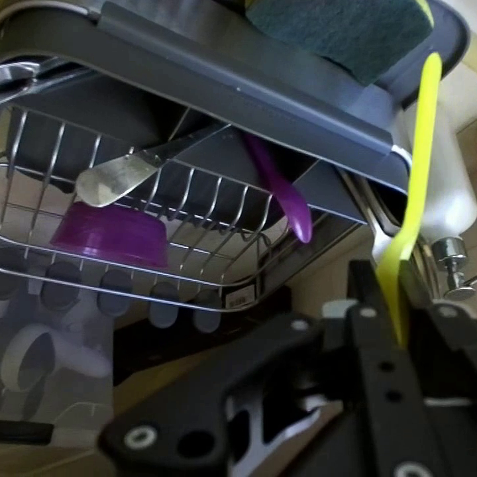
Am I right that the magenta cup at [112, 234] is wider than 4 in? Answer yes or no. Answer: No.
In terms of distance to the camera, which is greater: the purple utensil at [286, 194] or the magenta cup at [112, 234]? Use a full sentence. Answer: Of the purple utensil at [286, 194] and the magenta cup at [112, 234], the one sitting further away is the magenta cup.
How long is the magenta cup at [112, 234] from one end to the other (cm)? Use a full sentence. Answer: Measured along its longest side, the magenta cup at [112, 234] is about 10.4 cm.
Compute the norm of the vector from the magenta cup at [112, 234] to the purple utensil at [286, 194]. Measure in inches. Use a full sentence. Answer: The straight-line distance between the magenta cup at [112, 234] and the purple utensil at [286, 194] is 8.2 in.
